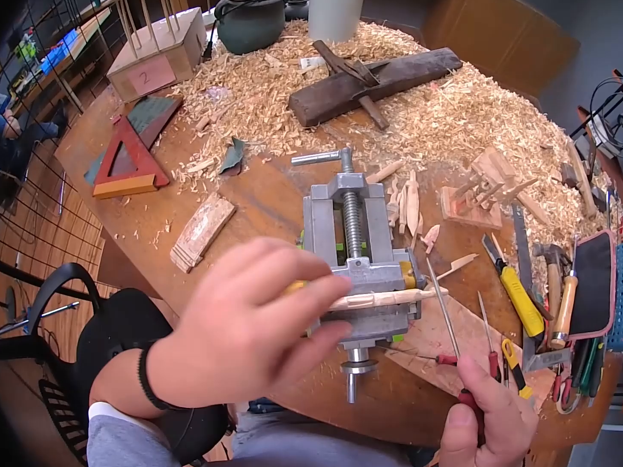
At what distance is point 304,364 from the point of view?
153 mm

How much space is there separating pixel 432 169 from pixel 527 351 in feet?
1.131

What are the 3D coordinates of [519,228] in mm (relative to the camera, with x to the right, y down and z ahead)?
(356, -7, 353)

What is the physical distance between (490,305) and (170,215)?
50.9 centimetres

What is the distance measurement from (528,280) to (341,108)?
1.394 feet

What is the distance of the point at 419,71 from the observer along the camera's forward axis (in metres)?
0.414

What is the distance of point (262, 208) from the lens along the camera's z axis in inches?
14.59

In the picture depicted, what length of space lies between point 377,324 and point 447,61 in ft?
1.811

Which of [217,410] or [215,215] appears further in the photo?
[217,410]

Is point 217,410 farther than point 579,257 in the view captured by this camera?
Yes

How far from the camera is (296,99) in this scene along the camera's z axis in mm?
385

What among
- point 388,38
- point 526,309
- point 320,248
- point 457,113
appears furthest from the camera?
point 388,38

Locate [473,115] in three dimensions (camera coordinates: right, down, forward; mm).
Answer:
(311, -237, 409)

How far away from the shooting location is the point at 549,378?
0.255 m

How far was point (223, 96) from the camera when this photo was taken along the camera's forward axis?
1.463 feet

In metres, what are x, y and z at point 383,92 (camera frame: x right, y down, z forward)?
(0.126, -0.265, 0.430)

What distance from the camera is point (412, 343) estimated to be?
11.81 inches

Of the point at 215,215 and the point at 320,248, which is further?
the point at 215,215

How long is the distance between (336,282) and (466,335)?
258 millimetres

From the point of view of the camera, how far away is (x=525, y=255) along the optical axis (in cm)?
33.6

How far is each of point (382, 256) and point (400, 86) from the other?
1.280ft

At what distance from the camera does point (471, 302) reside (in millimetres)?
323

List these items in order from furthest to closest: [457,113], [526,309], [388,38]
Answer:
1. [388,38]
2. [457,113]
3. [526,309]
